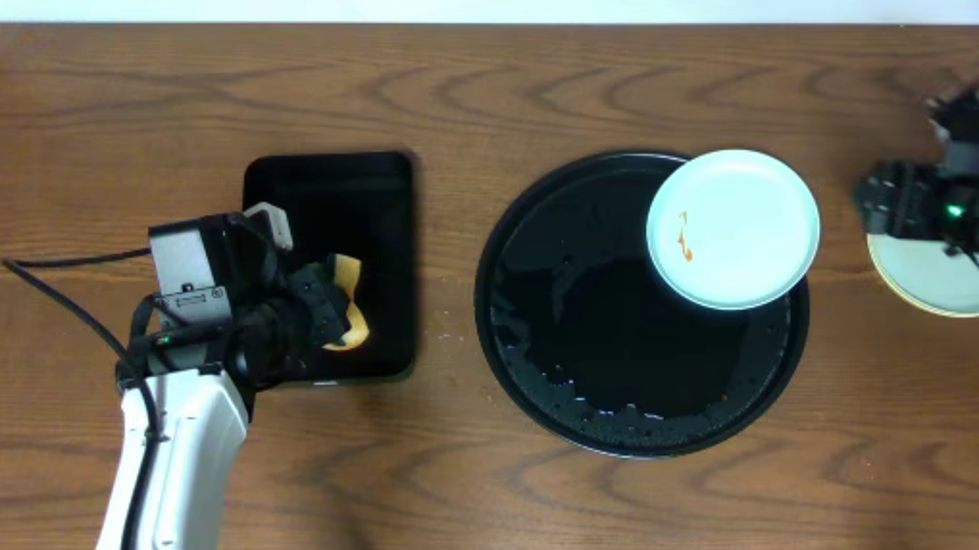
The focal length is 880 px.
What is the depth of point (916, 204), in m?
0.75
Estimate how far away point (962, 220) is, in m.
0.71
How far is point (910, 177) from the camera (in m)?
0.74
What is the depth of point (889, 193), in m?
0.77
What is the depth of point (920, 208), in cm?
75.5
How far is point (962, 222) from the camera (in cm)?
71.6
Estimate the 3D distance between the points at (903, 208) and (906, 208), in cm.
0.4
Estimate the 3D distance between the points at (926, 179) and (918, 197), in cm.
1.6
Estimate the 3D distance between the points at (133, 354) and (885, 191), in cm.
61.1
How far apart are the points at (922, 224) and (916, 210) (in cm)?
1.4
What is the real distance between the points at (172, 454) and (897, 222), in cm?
59.7
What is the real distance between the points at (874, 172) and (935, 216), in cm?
7.4
